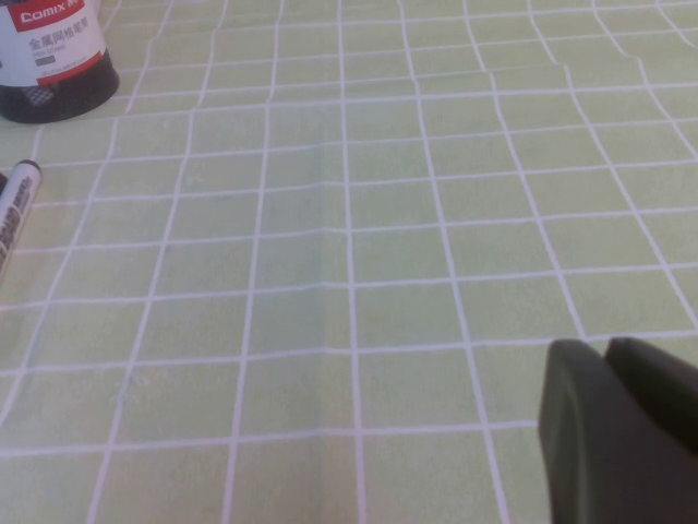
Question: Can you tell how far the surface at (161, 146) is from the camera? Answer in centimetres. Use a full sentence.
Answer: From where the picture was taken, the surface at (161, 146) is about 41.0 centimetres away.

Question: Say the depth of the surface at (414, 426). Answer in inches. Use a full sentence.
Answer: The camera sees the surface at (414, 426) at a depth of 10.0 inches.

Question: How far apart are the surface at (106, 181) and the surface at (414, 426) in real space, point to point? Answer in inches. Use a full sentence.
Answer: The direct distance between the surface at (106, 181) and the surface at (414, 426) works out to 9.4 inches.

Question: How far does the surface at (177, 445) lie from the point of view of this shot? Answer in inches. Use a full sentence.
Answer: Relative to the camera, the surface at (177, 445) sits at a depth of 10.0 inches.

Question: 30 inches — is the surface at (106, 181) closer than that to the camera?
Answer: yes

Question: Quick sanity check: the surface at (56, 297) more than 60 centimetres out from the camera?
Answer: no

